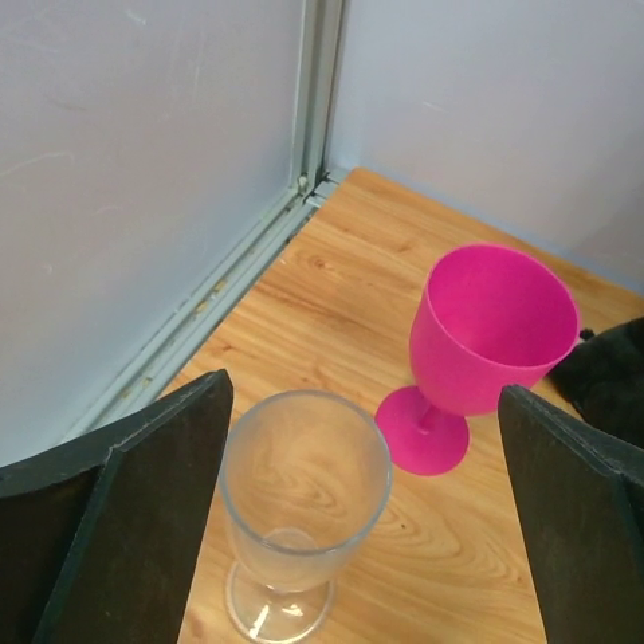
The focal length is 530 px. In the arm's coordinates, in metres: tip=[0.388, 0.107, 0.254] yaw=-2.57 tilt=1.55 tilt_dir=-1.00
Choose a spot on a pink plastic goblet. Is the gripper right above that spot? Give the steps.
Pink plastic goblet: pixel (495, 322)
Spot straight below the gripper: (301, 584)
Gap right in the image ≈ 0.101 m
Gap up in the image ≈ 0.133 m
Image right, in the arm's axes = (cos(yaw), sin(yaw)) = (cos(-2.57), sin(-2.57)) = (-0.841, -0.541)
Image up, in the arm's axes = (-sin(yaw), cos(yaw)) = (0.541, -0.841)
Move = gap right * image right + gap up * image up = 0.101 * (-0.841, -0.541) + 0.133 * (0.541, -0.841) = (-0.013, -0.166) m
Goal = tip + move = (0.388, 0.107) + (-0.013, -0.166) = (0.375, -0.059) m
Distance to move = sqrt((-0.013)^2 + (-0.166)^2) = 0.167 m
Lined up (within 0.02 m)? 0.167 >= 0.02, so no
